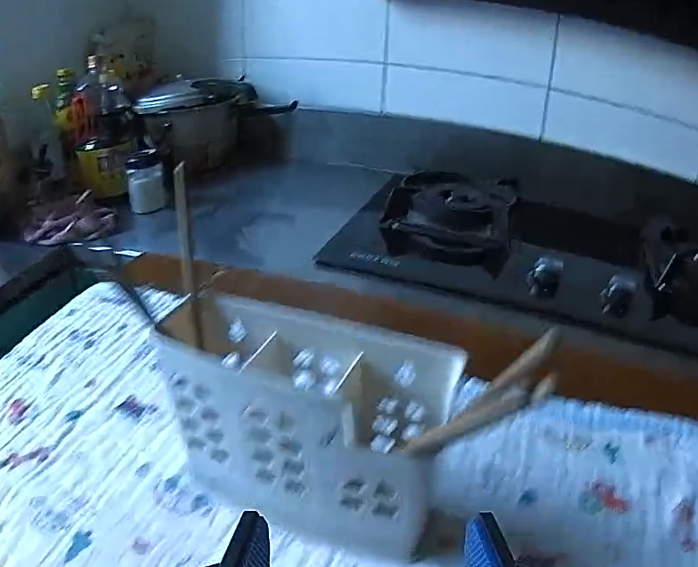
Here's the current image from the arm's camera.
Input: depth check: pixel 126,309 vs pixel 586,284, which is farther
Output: Pixel 586,284.
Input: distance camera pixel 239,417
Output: 32.7 centimeters.
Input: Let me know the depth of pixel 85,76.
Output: 92.9 centimeters.
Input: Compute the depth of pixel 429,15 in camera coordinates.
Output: 99.4 centimeters.
